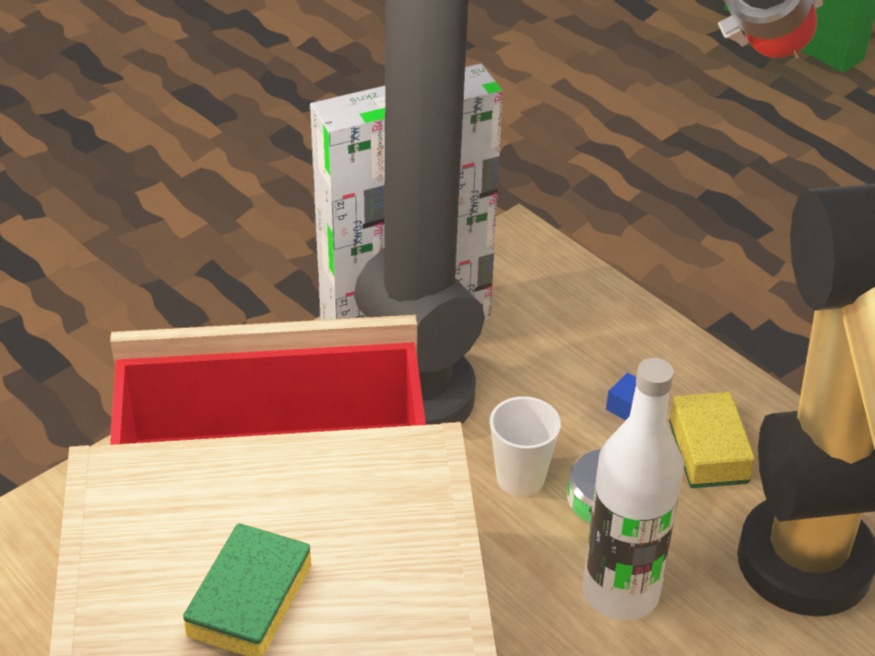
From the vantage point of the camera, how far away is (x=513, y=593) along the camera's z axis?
1.52 metres

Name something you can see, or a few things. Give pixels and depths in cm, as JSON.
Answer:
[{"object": "bottle", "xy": [634, 504], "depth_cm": 138.1}, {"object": "sponge", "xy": [248, 590], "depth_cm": 111.7}]

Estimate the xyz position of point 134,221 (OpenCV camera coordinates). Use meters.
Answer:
(-0.609, -0.213, 3.132)

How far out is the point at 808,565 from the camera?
1492 mm

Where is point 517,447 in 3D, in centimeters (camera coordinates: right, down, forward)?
(7.9, 11.9, 154.5)

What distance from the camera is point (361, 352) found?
1394mm

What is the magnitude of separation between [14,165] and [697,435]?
2056 millimetres

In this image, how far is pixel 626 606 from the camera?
4.861 feet

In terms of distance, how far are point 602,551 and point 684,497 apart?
198 millimetres

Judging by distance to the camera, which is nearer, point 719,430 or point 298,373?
point 298,373

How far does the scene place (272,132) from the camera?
3.36 meters

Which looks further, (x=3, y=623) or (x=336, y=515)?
(x=3, y=623)

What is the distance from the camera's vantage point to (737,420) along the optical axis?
5.373 ft

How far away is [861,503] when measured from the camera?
141.3cm

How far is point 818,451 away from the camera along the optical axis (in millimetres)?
1396

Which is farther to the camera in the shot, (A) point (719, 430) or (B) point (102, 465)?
(A) point (719, 430)

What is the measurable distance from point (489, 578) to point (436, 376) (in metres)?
0.23

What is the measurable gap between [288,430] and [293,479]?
0.23 m
